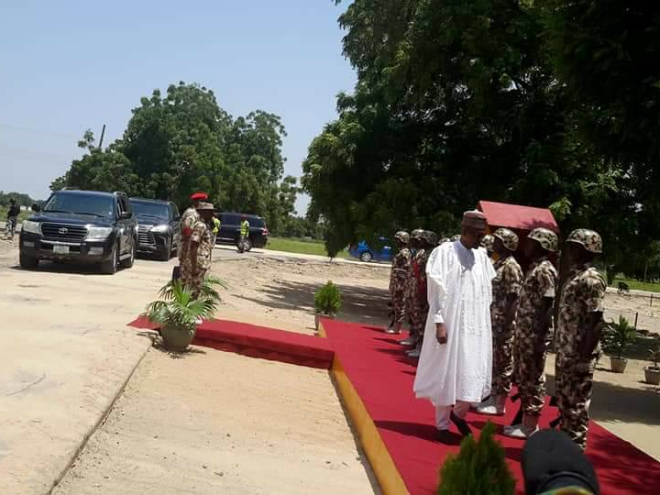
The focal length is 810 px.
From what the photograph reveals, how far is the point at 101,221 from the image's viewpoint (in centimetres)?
1765

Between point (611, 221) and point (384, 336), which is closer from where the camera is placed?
point (384, 336)

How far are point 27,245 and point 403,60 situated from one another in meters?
9.38

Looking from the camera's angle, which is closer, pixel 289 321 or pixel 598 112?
pixel 598 112

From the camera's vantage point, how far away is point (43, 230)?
16.9 meters

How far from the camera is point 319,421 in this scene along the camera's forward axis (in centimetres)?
791

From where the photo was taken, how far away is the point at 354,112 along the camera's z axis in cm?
2321

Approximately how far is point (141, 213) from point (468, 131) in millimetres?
10657

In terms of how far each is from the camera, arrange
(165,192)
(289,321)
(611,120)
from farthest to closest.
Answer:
(165,192) → (289,321) → (611,120)

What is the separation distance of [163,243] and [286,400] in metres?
16.9

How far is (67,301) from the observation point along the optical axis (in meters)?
12.4

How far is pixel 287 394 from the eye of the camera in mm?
8884

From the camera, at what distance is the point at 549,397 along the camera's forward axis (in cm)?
1014

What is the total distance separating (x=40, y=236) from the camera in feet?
55.3

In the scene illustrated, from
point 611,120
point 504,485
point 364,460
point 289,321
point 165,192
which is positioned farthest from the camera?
point 165,192

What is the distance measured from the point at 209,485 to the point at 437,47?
584 inches

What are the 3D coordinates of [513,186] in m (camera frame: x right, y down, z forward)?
(4.07, -1.35, 17.93)

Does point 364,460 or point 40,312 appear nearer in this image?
point 364,460

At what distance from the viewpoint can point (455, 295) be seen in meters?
6.31

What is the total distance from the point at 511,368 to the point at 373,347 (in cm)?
391

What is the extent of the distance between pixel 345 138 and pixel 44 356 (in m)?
15.4

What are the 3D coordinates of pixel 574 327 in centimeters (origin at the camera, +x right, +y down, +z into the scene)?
(180, 59, 598)

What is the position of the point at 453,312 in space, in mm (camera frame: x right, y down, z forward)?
(957, 501, 6297)
